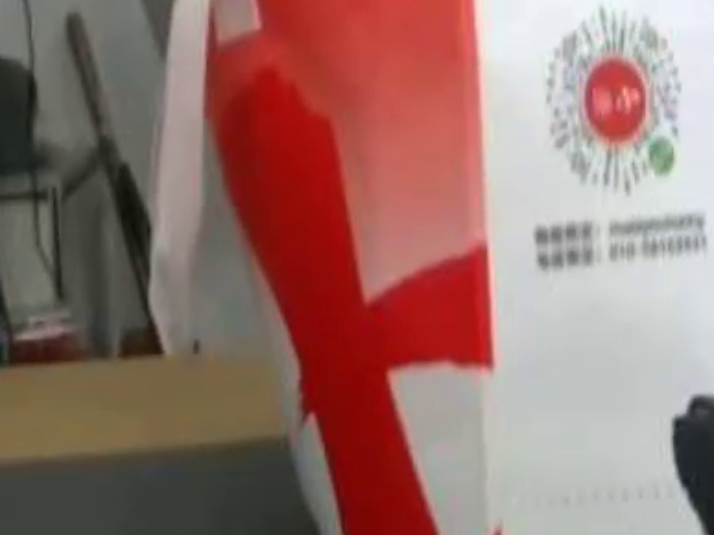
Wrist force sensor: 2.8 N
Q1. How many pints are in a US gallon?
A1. 8 pints

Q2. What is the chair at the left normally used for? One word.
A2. Sitting

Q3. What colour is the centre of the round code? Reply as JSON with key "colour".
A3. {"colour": "red"}

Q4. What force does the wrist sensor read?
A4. 2.8 N

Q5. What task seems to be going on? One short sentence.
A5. The gripper seems to be approaching or handling a printed bag.

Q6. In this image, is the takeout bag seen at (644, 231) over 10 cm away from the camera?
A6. Yes

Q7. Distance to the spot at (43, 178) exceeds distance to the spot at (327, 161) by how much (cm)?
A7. My estimate is 157.3 cm.

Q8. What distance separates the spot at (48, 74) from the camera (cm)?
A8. 278.6 cm from the camera.

